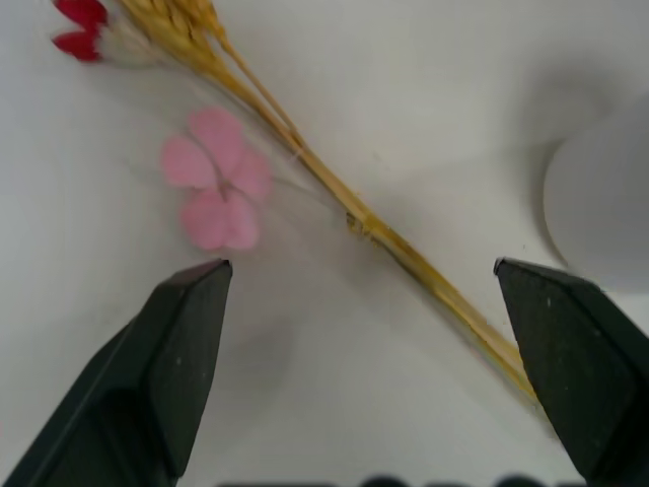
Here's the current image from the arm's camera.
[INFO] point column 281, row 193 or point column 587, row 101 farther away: Point column 587, row 101
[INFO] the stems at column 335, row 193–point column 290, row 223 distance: 2.2 centimeters
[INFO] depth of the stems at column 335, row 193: 15.9 centimeters
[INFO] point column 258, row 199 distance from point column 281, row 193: 0.9 centimeters
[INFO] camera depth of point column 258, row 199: 15.6 centimeters
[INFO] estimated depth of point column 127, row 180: 15.0 centimeters
